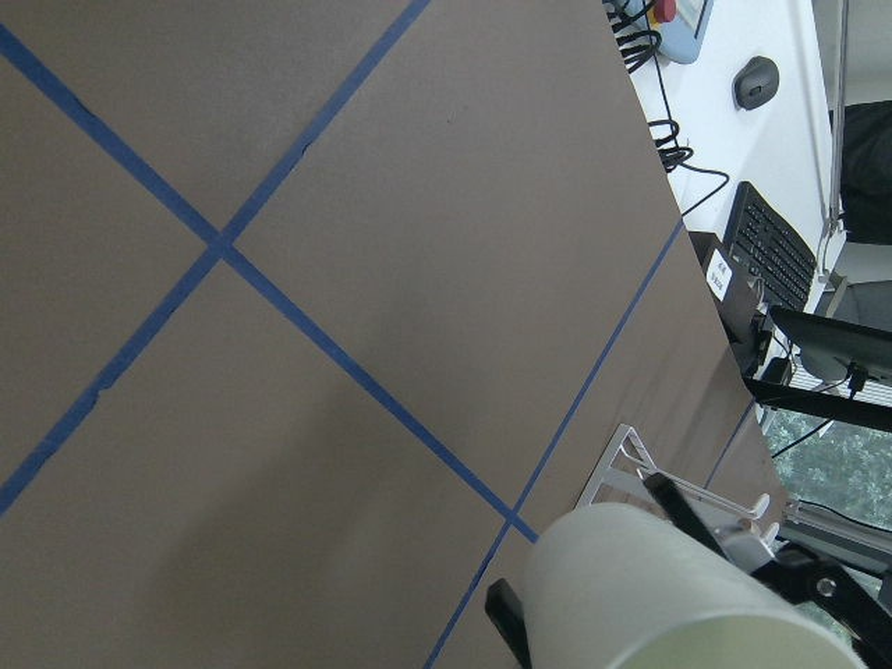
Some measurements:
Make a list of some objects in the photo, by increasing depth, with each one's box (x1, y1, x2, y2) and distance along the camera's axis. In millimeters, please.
1. black monitor: [744, 307, 892, 432]; 974 mm
2. black computer mouse: [733, 56, 779, 110]; 1002 mm
3. black keyboard: [723, 181, 817, 311]; 1132 mm

